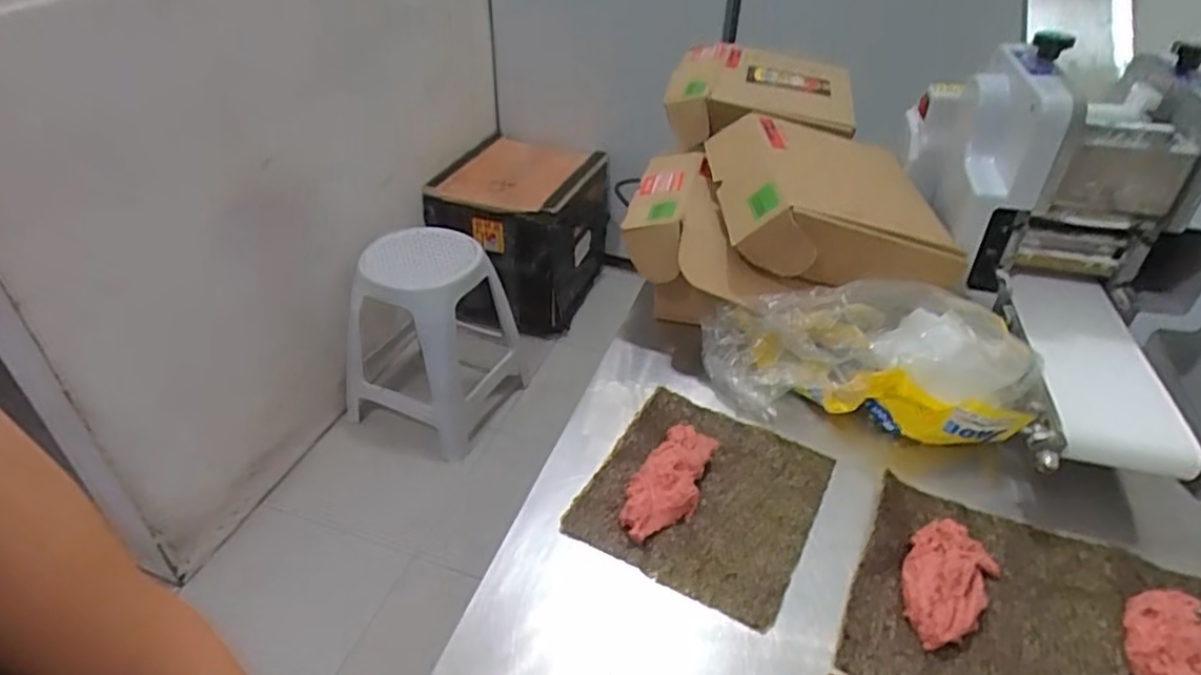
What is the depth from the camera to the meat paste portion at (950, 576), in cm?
53.9
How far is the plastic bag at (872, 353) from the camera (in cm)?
69.5
